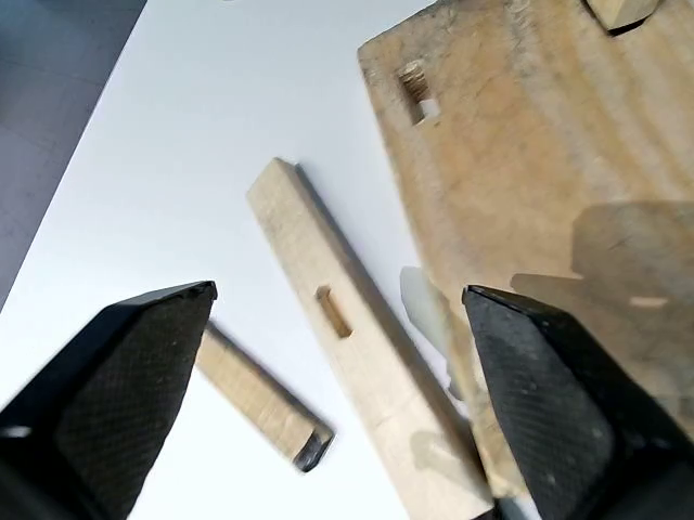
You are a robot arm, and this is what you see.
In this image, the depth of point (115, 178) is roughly 31.0 centimetres.
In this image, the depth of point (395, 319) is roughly 17.9 centimetres.
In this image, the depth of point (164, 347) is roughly 7.4 centimetres.
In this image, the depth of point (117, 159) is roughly 31.5 centimetres.
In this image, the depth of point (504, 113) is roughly 15.3 centimetres.
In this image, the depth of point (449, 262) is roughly 15.7 centimetres.
